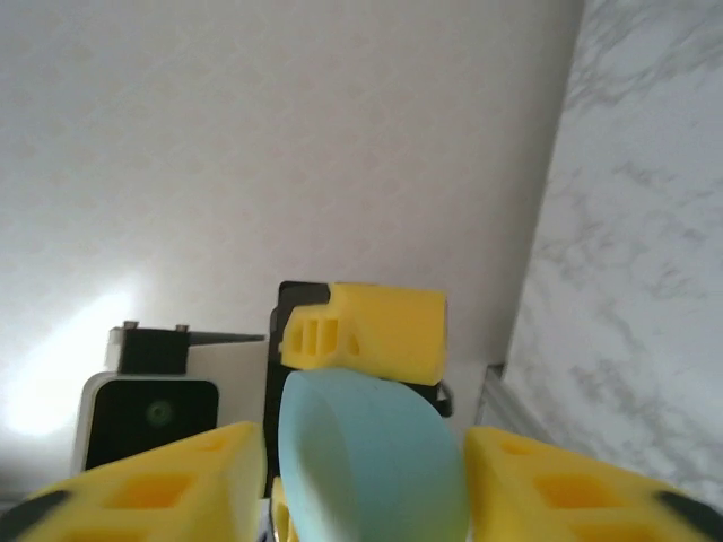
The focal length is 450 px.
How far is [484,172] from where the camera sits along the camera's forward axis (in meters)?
0.724

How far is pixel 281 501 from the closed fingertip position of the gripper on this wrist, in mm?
62

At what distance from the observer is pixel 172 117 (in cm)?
62.4

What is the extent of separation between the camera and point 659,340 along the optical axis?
0.454 m

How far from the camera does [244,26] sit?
61.1 centimetres

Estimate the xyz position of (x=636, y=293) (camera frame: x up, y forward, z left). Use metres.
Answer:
(-0.020, 0.489, -0.303)

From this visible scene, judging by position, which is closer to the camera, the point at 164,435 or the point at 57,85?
the point at 164,435

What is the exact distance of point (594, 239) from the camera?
1.841ft

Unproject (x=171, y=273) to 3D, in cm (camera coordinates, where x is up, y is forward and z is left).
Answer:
(0.1, 68.1, 29.2)

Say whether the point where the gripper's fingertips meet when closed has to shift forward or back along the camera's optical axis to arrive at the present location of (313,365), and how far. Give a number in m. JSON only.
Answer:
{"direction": "forward", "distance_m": 0.035}

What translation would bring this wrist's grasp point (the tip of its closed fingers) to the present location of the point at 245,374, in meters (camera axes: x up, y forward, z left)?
(-0.004, 0.082, 0.046)

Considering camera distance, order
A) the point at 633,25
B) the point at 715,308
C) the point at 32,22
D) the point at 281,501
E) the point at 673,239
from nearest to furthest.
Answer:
the point at 281,501 → the point at 715,308 → the point at 673,239 → the point at 633,25 → the point at 32,22

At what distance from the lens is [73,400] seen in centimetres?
71.6

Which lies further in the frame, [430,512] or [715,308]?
[715,308]

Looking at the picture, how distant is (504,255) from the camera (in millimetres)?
770

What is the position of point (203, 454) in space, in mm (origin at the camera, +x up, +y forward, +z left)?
(-30, 75, 27)

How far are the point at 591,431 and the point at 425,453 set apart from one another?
0.566 meters

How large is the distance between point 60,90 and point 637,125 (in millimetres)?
730

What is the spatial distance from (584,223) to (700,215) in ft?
0.557

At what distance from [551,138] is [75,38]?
707mm

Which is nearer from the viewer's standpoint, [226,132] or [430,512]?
[430,512]

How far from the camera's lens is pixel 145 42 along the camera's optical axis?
59.5cm

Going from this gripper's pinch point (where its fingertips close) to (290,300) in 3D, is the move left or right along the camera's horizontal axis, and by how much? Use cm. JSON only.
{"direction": "left", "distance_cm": 2.5}

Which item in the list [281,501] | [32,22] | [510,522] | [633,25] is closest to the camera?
[510,522]

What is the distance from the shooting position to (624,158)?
520 mm

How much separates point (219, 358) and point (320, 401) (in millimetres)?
97

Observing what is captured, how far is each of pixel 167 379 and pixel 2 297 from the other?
689 mm
